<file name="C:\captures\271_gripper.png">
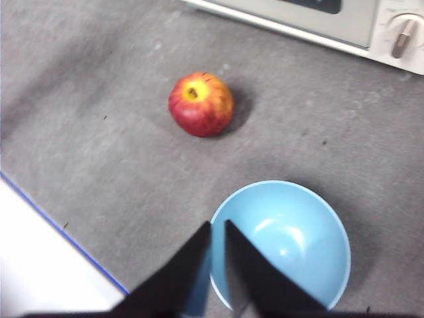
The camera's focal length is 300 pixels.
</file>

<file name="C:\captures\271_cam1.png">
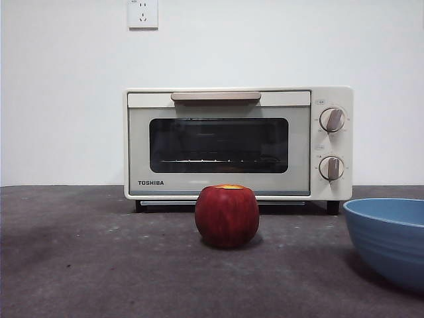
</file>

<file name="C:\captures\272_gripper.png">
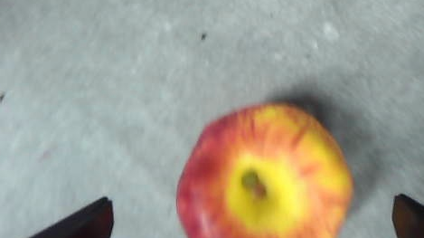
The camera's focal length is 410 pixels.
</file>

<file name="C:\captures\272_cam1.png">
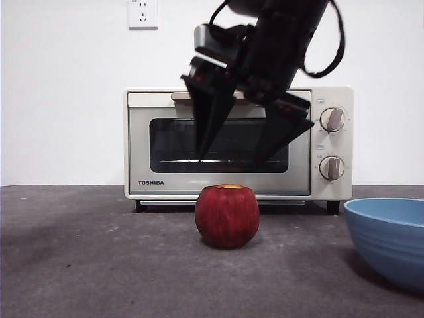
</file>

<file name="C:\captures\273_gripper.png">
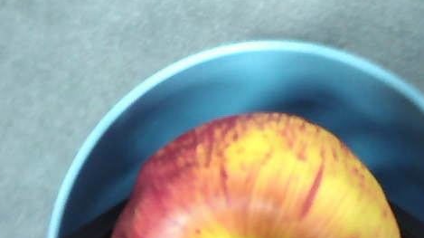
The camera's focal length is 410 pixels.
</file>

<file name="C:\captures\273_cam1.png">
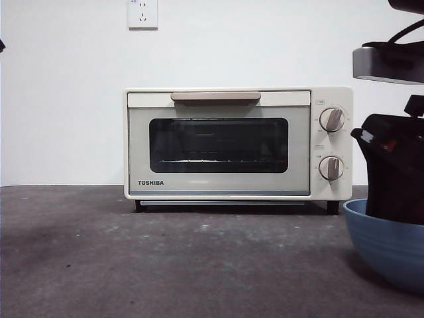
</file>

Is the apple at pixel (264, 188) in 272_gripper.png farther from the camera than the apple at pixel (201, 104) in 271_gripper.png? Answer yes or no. no
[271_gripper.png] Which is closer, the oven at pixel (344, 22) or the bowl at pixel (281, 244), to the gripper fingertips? the bowl
